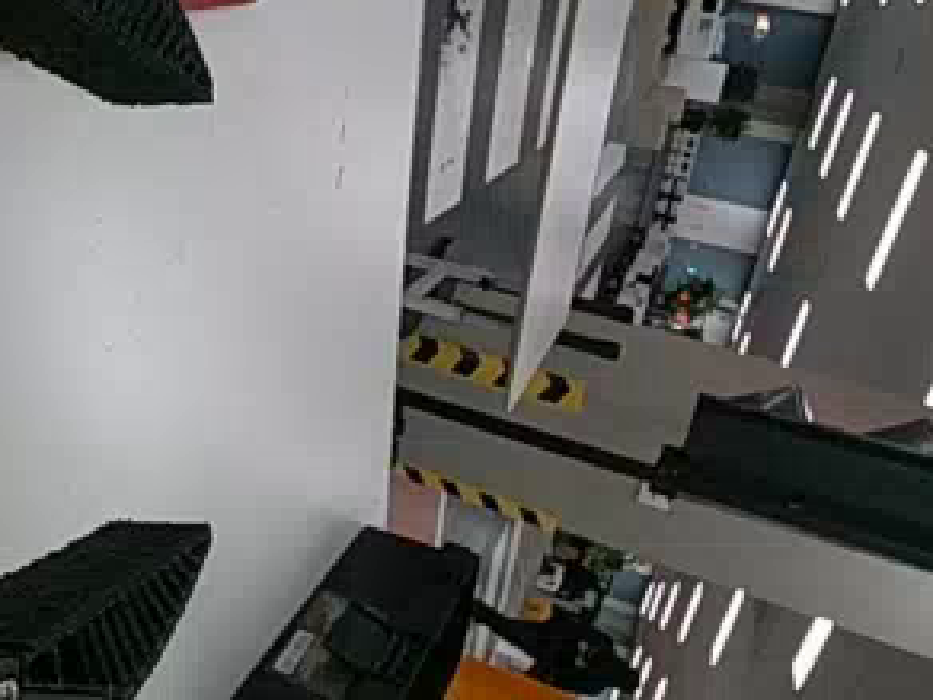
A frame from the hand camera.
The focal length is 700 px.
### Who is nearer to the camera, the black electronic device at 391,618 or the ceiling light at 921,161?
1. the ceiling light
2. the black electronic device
2. the black electronic device

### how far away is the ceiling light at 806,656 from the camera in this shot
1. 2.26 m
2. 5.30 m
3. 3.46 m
2. 5.30 m

